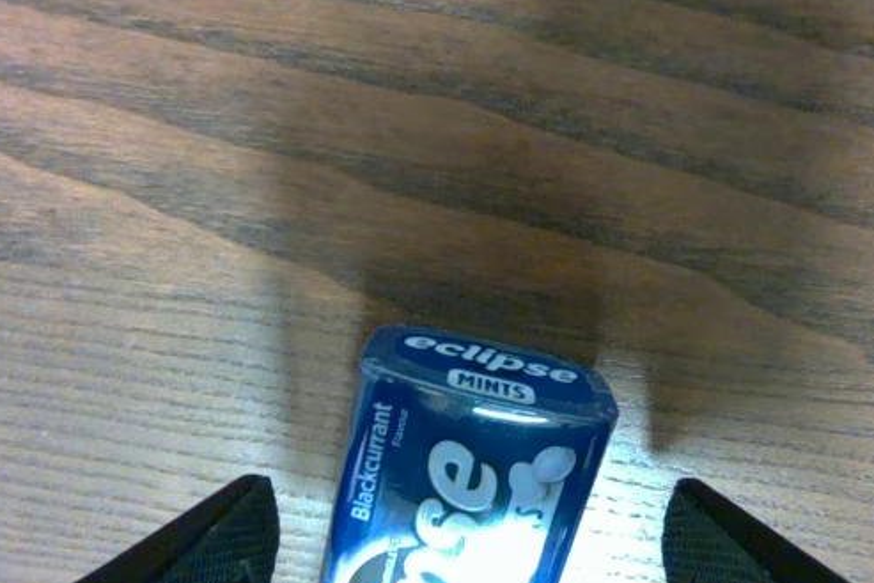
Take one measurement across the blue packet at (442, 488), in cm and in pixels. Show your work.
Real size ~ 3.6 cm
Edges: (344, 470), (579, 514)
Size in pixels = sqrt((579 - 344)**2 + (514 - 470)**2) = 239 px
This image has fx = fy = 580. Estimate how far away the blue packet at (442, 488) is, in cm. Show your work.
Depth = focal length * real size / size in pixels = 580 * 3.6 / 239 = 8.7 cm
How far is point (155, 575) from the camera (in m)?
0.062
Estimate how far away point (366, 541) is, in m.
0.089
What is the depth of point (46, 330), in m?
0.109
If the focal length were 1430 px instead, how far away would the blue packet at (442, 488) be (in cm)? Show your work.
Depth = focal length * real size / size in pixels = 1430 * 3.6 / 239 = 21.5 cm
